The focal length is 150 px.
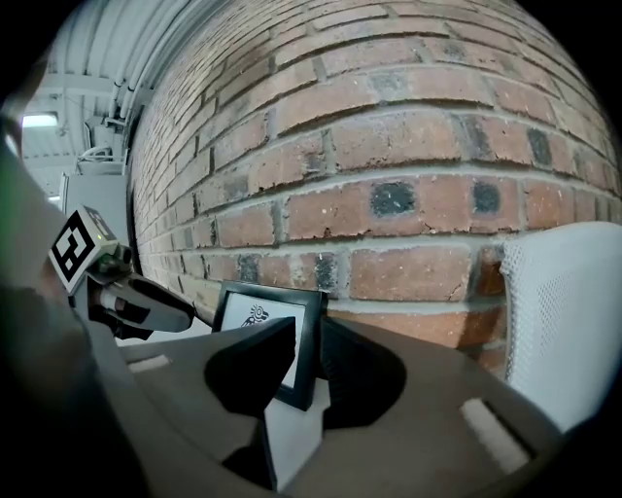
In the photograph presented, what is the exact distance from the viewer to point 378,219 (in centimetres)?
11.4

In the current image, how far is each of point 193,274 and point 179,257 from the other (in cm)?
8.5

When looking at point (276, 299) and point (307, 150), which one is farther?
point (276, 299)

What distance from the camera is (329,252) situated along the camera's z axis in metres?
0.14

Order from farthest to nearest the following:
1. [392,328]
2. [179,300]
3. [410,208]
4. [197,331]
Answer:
[197,331] > [179,300] > [392,328] > [410,208]

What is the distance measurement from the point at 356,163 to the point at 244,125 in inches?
6.29

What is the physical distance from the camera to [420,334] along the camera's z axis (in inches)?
4.35

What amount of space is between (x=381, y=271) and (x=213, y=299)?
0.29m

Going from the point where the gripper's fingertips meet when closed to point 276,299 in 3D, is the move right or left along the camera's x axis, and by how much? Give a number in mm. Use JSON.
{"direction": "left", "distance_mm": 29}

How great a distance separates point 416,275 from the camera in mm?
107

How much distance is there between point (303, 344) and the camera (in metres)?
0.13

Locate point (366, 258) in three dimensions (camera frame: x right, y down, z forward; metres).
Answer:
(0.050, 0.009, 0.123)

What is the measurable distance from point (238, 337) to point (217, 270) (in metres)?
0.20

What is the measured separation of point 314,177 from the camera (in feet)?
0.42

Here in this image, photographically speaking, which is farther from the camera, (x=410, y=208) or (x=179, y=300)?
(x=179, y=300)

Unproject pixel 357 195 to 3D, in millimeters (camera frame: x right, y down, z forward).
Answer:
(40, -45, 117)

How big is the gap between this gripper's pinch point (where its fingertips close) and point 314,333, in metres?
0.04

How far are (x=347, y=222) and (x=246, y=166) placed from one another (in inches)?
5.55

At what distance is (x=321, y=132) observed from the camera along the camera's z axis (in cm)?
11.9

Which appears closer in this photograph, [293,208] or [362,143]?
[362,143]

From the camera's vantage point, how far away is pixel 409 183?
9.8 cm

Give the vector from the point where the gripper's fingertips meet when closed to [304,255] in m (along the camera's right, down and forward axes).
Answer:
(0.002, -0.045, 0.041)

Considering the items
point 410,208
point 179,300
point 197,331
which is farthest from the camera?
point 197,331

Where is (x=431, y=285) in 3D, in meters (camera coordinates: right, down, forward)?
(0.105, 0.033, 0.102)

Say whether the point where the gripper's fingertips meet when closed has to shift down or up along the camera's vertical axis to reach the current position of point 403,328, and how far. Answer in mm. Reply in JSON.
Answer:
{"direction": "down", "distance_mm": 25}

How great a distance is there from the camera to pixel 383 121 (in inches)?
3.74

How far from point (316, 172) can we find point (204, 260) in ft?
0.80
